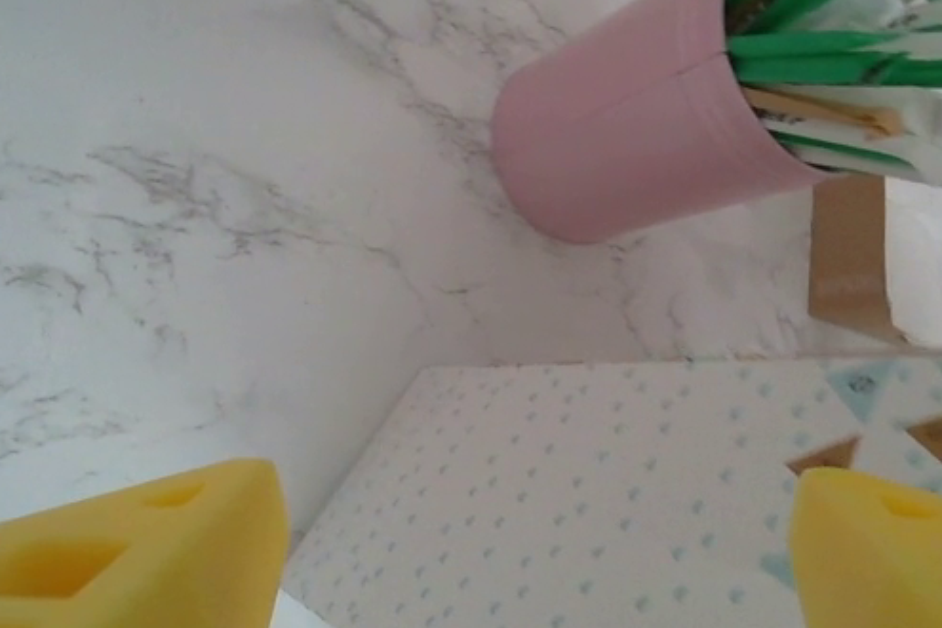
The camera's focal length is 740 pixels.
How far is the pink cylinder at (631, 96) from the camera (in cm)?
32.7
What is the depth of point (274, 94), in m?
0.326
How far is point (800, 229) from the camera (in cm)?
52.8
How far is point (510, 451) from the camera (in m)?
0.240
